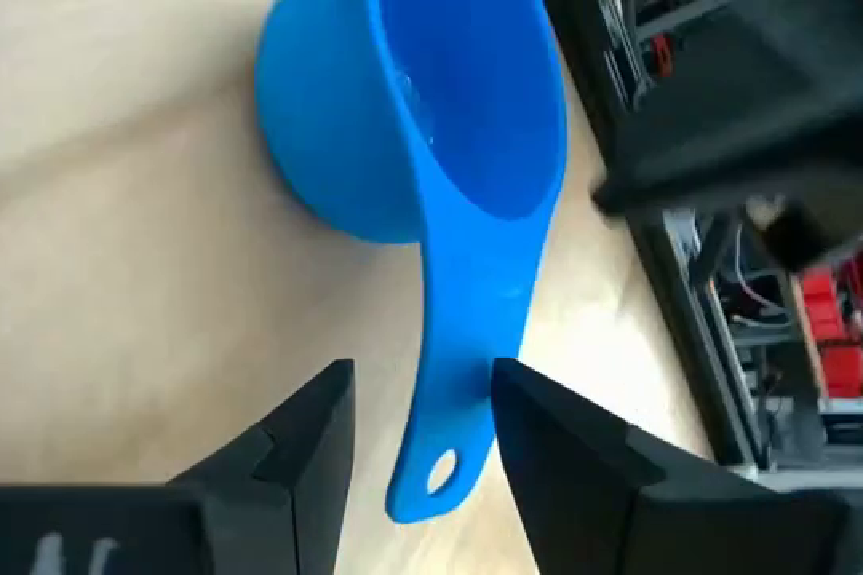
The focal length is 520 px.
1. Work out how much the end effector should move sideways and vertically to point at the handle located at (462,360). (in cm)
Needs 0.7 cm right and 0.8 cm up to point at the handle located at (462,360).
